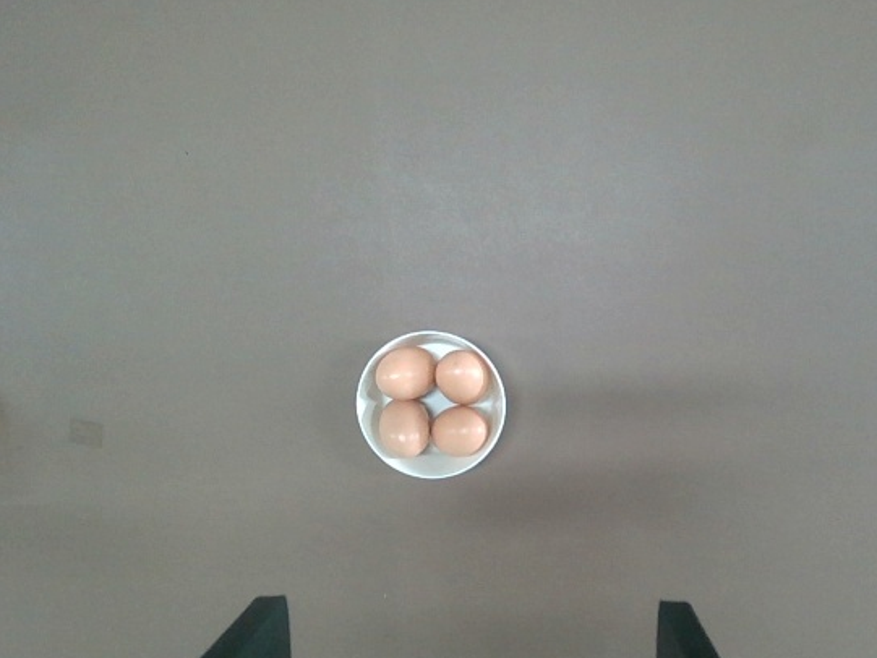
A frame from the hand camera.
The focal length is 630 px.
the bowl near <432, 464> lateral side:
Left.
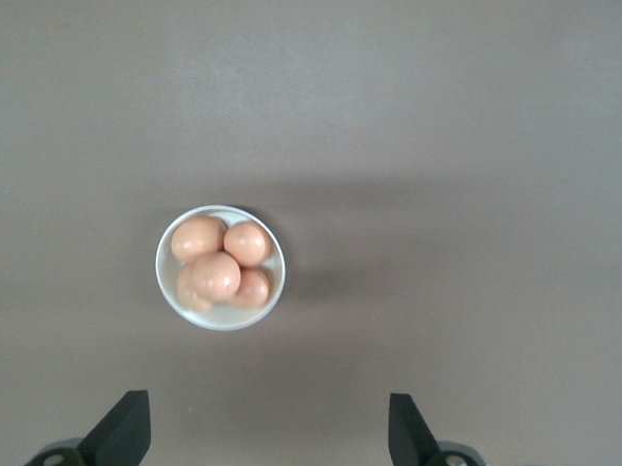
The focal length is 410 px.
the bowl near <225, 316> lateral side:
Left.
